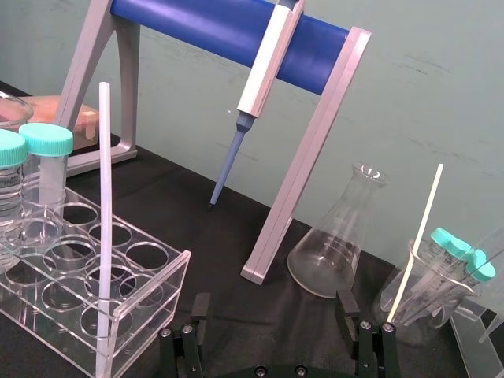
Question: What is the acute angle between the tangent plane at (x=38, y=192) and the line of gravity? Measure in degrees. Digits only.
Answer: 5

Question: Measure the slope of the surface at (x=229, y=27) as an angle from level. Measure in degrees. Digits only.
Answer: 76

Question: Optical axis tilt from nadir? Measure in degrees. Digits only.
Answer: 65

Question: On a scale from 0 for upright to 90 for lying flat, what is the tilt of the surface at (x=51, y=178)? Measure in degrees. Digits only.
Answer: 4

